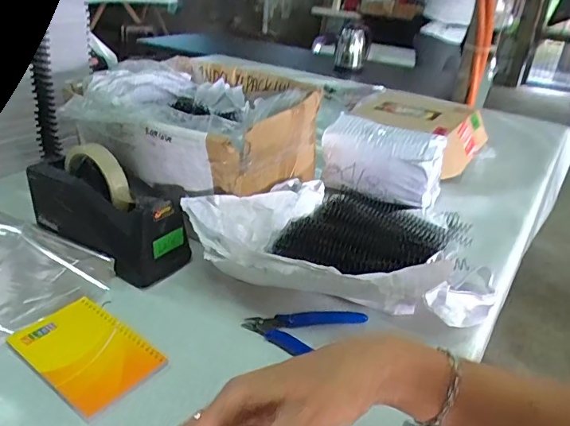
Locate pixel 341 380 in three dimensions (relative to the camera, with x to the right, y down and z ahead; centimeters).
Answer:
(3.1, 9.2, 25.0)

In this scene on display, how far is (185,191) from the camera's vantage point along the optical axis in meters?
0.552

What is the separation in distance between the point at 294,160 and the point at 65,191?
29.3 cm

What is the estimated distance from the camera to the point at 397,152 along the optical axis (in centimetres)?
67.6

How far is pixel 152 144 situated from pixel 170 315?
0.201m

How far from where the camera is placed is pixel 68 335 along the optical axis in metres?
0.436

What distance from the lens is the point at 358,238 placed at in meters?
0.584

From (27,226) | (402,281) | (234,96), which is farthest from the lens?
(234,96)

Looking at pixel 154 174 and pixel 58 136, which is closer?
pixel 154 174

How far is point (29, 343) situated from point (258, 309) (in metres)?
0.219

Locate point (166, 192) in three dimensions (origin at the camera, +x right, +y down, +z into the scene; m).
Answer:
(-0.149, -0.026, 0.571)

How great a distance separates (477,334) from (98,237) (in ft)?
1.395

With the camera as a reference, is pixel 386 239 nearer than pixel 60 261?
No

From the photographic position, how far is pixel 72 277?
20.00 inches

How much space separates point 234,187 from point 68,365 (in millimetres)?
245

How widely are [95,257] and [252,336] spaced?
0.211 meters

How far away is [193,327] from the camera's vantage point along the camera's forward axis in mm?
467

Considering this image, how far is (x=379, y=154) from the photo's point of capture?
679 millimetres

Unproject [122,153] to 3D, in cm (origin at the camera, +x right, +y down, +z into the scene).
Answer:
(-21.0, -7.7, 58.6)

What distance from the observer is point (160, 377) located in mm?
400

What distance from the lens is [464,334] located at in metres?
0.468

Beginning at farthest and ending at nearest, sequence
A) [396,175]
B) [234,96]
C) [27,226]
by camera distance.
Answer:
[234,96], [396,175], [27,226]
